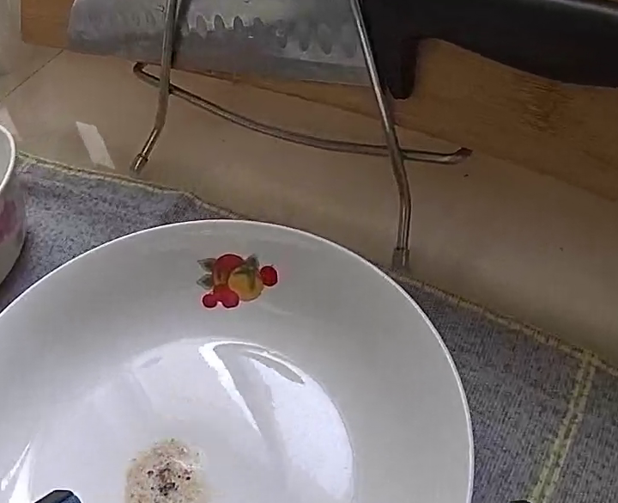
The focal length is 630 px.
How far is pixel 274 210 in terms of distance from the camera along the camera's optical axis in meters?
0.281

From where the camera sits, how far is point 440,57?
20.9cm

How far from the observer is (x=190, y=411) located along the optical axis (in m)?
0.213

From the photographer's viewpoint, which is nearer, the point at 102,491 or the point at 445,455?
the point at 445,455

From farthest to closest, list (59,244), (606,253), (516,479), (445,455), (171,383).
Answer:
(59,244), (606,253), (171,383), (516,479), (445,455)

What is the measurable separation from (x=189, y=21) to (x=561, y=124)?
152 mm

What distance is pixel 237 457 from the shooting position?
20.0 cm

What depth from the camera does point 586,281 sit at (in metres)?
0.241

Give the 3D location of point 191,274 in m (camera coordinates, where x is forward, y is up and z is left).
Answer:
(0.237, -0.008, 0.044)

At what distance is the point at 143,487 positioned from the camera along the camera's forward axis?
196 millimetres

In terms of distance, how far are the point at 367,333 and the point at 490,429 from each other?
2.11 inches

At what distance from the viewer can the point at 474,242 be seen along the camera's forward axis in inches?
10.25

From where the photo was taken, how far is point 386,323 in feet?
0.673

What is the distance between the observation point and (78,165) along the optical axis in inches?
12.74

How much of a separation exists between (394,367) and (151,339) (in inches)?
3.65

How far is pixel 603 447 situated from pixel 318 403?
0.328ft

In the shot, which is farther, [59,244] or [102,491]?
[59,244]

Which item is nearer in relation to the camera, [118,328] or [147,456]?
[147,456]

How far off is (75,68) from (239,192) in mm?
192

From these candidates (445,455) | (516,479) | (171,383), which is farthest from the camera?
(171,383)

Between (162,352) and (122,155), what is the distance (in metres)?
0.136

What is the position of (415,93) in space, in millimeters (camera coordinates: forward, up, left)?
(223, 57, -38)

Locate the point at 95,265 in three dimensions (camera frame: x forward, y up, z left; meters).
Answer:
(0.233, -0.004, 0.080)
